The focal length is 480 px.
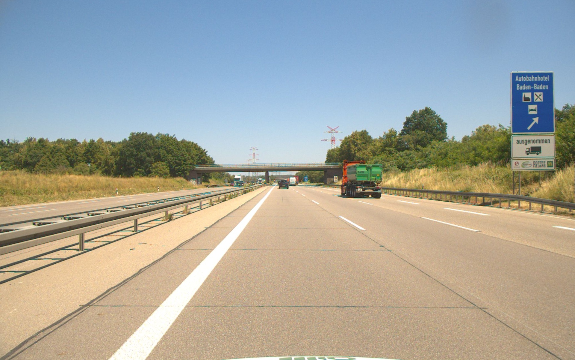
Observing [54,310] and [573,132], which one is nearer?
[54,310]

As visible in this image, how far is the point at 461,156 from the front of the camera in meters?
69.7

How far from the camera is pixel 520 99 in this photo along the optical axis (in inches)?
1304

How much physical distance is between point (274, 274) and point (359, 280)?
1.38m

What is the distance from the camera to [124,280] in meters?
7.34

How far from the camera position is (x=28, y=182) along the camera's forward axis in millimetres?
52569

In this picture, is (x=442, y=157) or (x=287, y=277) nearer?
(x=287, y=277)

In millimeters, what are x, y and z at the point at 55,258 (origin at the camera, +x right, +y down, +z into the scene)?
(-4663, 1525, 9536)

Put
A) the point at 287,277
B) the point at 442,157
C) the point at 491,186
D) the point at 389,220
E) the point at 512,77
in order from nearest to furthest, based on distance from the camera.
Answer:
the point at 287,277 → the point at 389,220 → the point at 512,77 → the point at 491,186 → the point at 442,157

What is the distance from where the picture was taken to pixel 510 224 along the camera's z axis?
17.8m

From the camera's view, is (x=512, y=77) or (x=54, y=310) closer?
(x=54, y=310)

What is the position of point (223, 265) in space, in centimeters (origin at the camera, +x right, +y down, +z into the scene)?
(-122, 151, 865)

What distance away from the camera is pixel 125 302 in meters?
6.03

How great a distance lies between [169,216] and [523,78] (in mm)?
26461

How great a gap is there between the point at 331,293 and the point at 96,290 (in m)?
3.23

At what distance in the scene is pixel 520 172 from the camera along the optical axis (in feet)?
122

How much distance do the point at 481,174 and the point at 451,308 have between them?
4092 cm

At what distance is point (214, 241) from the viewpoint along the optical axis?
40.0 feet

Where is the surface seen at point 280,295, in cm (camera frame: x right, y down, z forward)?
(-15, 151, 644)

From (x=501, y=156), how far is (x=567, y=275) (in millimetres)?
42364

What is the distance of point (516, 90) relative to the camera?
33.2 metres

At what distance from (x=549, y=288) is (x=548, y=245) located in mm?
5527

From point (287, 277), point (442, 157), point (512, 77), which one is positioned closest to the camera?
point (287, 277)
